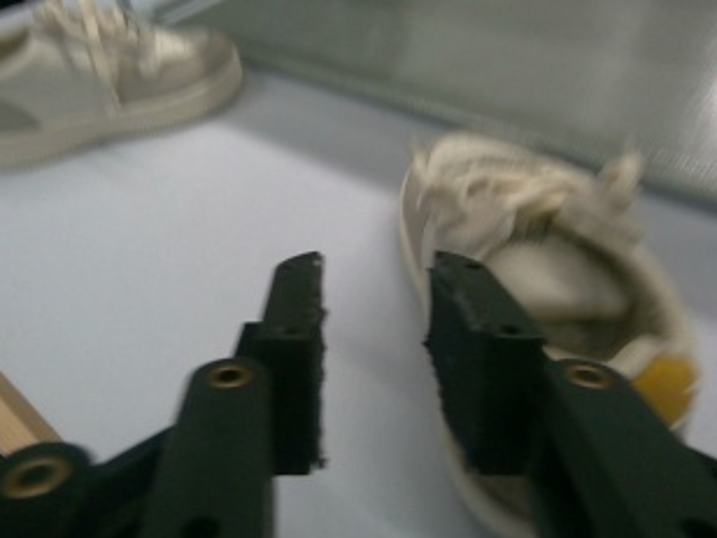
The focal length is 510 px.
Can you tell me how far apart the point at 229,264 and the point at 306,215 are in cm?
4.5

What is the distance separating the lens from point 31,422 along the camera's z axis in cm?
17.8

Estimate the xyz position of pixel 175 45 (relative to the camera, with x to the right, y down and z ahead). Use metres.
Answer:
(-0.105, -0.129, 0.284)

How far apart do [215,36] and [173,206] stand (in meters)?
0.126

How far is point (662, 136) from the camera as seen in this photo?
26.8cm

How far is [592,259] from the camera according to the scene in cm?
14.6

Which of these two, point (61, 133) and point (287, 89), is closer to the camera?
point (61, 133)

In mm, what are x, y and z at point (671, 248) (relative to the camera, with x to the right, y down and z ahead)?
(132, -9, 218)

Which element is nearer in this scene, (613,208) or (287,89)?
(613,208)

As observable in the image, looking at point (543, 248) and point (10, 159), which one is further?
point (10, 159)

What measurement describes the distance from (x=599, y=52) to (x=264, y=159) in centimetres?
22.8

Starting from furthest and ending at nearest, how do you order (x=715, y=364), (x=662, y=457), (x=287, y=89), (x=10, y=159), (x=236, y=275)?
1. (x=287, y=89)
2. (x=10, y=159)
3. (x=236, y=275)
4. (x=715, y=364)
5. (x=662, y=457)

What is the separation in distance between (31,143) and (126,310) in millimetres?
137

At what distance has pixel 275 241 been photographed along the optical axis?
23.3cm

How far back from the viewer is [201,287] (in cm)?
21.7

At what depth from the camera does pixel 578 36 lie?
0.347 meters

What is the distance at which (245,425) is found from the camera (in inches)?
2.37

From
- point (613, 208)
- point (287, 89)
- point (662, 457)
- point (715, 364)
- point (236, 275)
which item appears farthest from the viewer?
point (287, 89)

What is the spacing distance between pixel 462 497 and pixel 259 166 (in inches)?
7.56

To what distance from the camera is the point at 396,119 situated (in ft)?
0.967

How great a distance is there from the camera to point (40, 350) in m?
0.199

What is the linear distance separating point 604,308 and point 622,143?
16.0 centimetres

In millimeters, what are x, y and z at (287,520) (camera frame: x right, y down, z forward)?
(-22, 76, 152)
